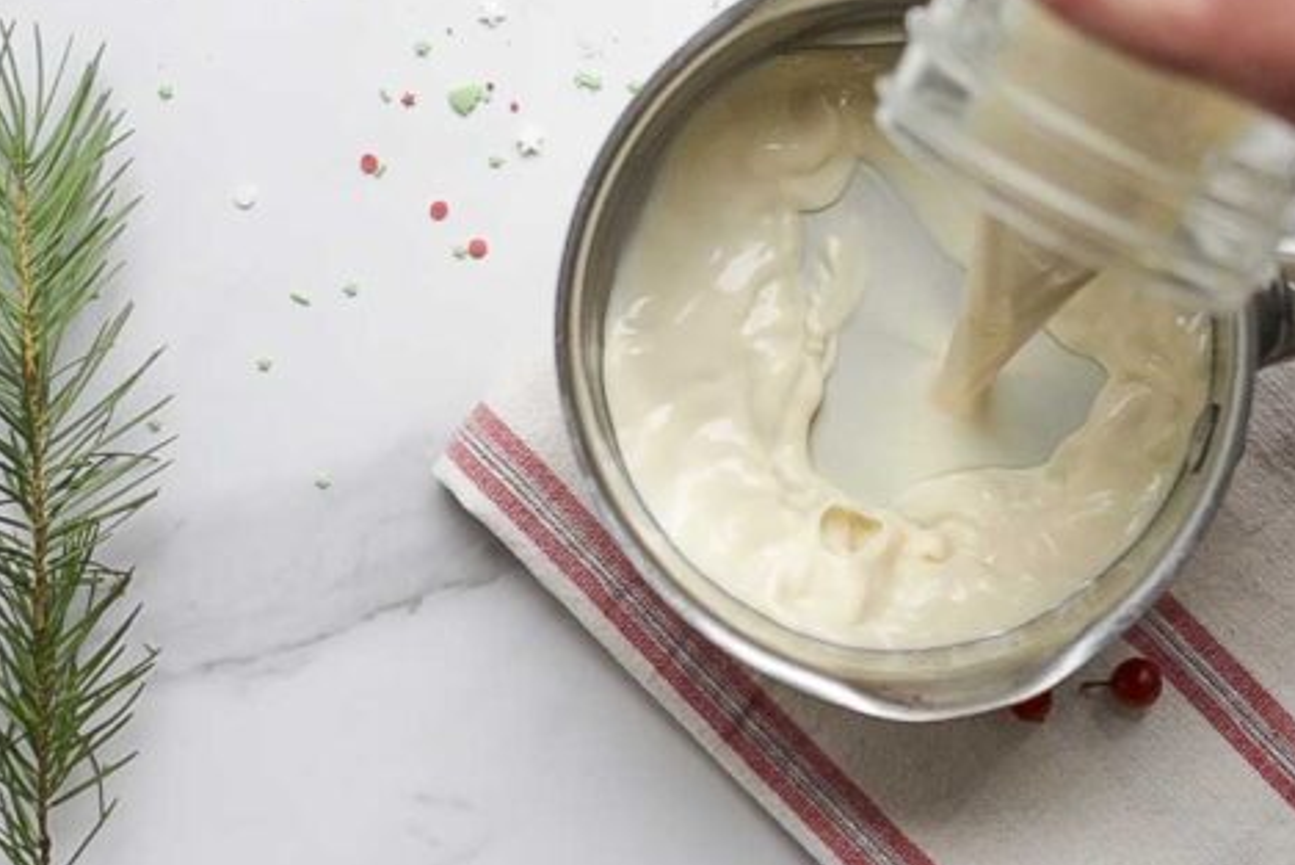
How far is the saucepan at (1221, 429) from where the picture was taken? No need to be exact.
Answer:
76 centimeters.
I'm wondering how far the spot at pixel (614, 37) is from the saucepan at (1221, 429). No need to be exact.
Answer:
19 centimeters.
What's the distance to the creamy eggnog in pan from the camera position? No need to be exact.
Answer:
81 centimeters.
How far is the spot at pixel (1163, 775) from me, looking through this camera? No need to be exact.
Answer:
81 centimeters.
